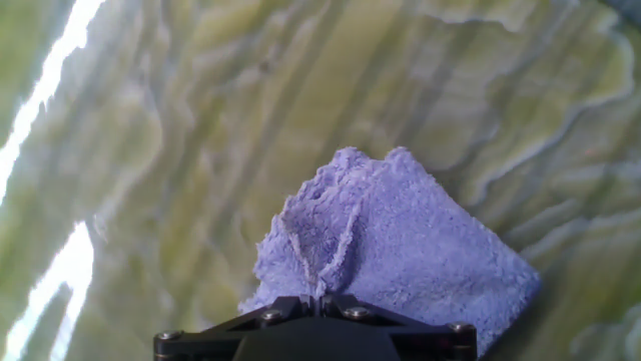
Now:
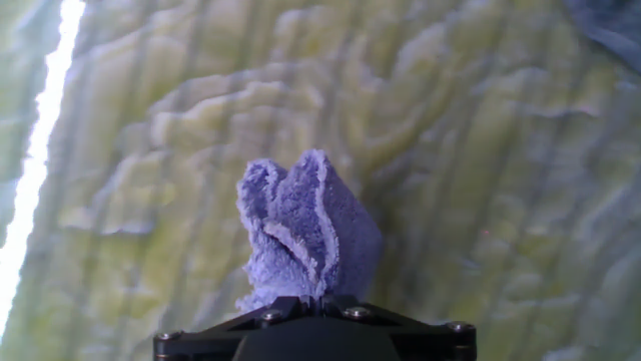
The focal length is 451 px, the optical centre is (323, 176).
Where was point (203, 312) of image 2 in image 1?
out of view
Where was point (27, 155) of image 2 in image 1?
out of view
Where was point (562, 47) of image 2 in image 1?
out of view
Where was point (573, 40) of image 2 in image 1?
out of view
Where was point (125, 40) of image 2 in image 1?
out of view
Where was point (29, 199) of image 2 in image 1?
out of view
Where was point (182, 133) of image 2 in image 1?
out of view
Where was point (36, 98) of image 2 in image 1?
out of view
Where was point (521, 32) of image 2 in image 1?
out of view
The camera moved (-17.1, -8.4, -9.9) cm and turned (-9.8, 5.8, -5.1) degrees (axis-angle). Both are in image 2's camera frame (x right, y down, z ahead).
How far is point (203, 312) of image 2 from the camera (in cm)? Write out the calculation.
Match in image 1: out of view, so can't triangulate
Depth ≈ 41.7 cm
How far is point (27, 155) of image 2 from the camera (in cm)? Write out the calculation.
Match in image 1: out of view, so can't triangulate
Depth ≈ 38.9 cm
